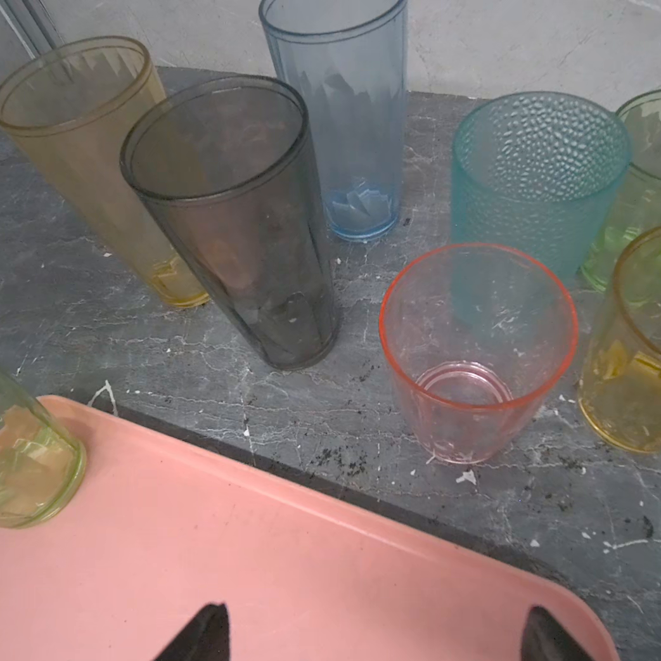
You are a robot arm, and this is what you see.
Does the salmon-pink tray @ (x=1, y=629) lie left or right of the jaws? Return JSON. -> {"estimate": "left"}
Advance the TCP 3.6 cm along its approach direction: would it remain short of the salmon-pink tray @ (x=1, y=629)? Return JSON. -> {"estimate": true}
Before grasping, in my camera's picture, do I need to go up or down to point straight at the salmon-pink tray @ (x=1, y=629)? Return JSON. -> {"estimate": "down"}
